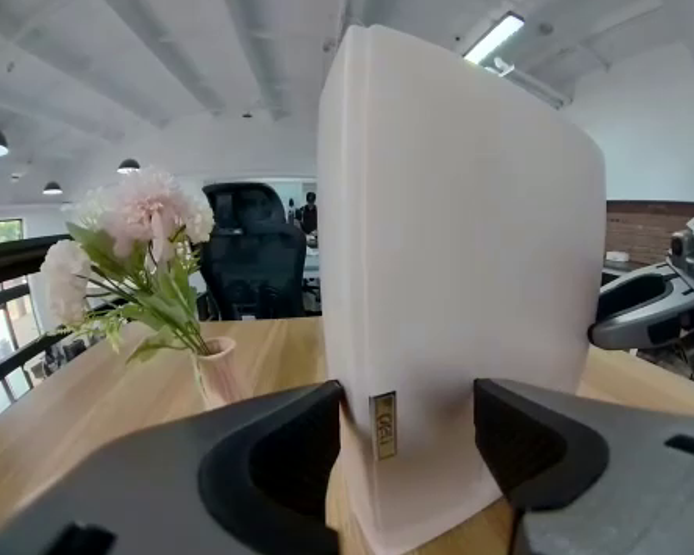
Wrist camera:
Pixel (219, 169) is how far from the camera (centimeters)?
544.5 cm.
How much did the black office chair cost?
Can't tell from the photo.
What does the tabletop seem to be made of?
The tabletop seems to be made of light-coloured wood.
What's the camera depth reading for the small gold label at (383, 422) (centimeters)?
8.5 cm.
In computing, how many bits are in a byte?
Eight bits.
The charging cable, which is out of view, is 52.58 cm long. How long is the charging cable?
52.58 cm.
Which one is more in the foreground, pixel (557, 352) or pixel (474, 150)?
Pixel (474, 150).
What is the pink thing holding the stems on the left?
A vase.
